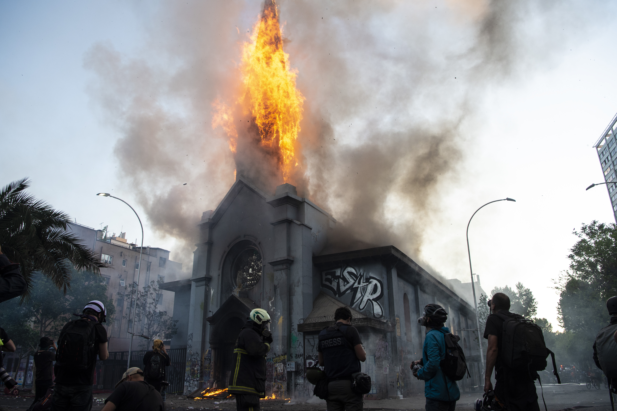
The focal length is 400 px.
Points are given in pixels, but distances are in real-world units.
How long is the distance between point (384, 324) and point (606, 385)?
1200 inches

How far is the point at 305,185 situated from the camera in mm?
25422

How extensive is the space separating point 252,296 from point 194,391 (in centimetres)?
550

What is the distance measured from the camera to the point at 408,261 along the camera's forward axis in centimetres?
2223

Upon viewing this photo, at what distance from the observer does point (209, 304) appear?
74.5 feet

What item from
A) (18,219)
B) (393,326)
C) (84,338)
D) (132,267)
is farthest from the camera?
(132,267)

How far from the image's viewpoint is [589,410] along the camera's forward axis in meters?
12.2

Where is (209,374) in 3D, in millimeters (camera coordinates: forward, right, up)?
(20891, -5122, -8749)

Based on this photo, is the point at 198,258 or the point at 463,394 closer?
the point at 198,258

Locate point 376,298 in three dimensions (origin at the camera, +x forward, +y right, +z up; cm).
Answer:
(2034, 344, -468)

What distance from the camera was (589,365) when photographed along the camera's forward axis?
4841cm

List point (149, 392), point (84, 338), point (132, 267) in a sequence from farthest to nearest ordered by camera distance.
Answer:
point (132, 267) → point (84, 338) → point (149, 392)

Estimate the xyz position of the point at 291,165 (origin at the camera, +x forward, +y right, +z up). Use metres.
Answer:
(25.25, -1.05, 2.52)

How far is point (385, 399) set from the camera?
18172 millimetres

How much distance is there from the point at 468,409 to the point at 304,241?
10617 mm

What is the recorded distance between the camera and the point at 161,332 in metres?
37.2

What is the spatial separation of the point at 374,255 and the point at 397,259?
144 cm

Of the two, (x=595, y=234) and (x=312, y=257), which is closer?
(x=312, y=257)

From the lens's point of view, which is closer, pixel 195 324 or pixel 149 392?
pixel 149 392

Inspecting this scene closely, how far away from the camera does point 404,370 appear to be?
20547 millimetres

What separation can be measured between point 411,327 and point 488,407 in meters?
19.7

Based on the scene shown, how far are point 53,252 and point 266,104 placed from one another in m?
15.3

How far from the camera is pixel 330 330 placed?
5.33m
